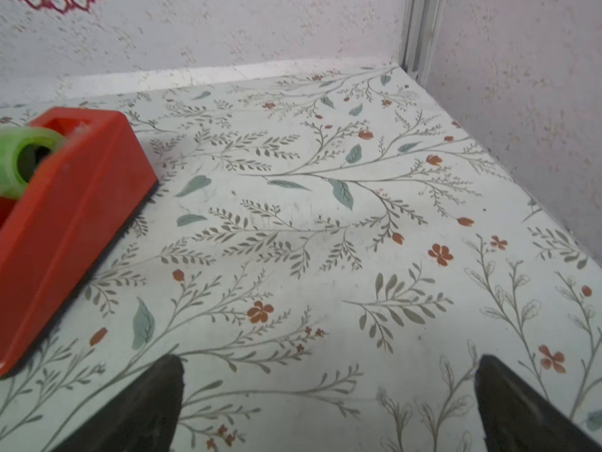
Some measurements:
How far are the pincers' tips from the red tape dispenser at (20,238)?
6.9 inches
